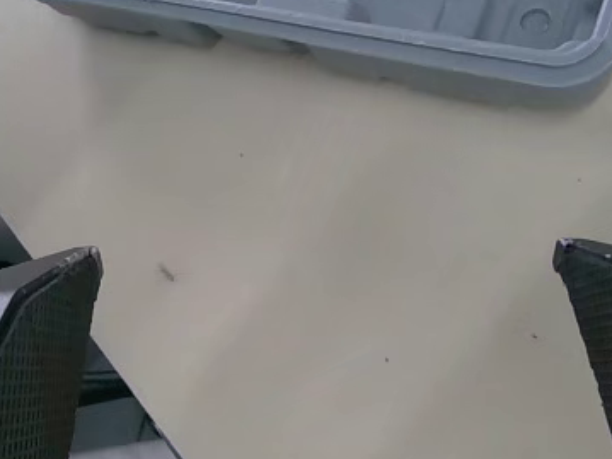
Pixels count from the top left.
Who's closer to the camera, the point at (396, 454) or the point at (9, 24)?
The point at (396, 454).
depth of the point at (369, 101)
19.3 cm.
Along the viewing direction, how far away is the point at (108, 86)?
22.4 cm.
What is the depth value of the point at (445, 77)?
17.6 cm.
